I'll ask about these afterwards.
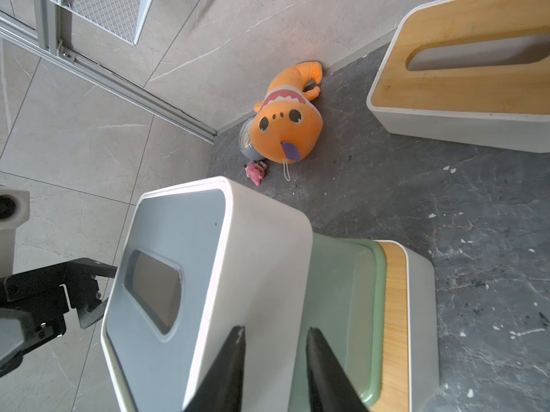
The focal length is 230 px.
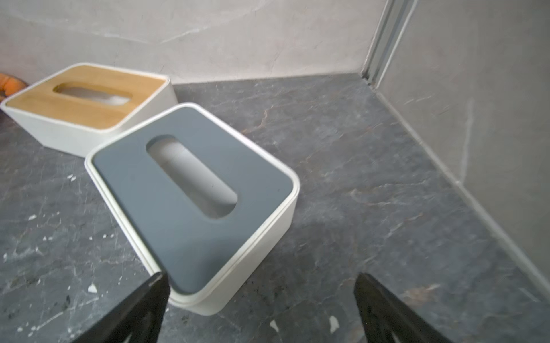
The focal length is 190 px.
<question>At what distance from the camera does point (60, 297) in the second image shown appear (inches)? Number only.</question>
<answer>6.5</answer>
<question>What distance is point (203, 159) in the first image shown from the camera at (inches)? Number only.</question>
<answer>31.6</answer>
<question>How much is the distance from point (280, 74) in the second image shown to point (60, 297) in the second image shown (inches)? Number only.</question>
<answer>17.6</answer>
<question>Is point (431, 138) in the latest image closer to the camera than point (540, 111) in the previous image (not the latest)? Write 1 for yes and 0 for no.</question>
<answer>0</answer>
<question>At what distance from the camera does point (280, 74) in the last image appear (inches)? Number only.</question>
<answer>16.5</answer>
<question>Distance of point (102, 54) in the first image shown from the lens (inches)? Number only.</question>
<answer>22.0</answer>
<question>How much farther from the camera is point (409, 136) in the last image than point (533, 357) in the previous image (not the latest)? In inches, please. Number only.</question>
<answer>4.1</answer>
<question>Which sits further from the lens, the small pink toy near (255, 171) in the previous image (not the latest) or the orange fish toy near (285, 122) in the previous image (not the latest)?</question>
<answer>small pink toy</answer>
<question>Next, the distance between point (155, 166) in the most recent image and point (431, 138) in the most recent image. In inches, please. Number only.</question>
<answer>15.3</answer>
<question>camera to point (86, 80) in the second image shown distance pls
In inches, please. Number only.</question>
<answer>11.0</answer>
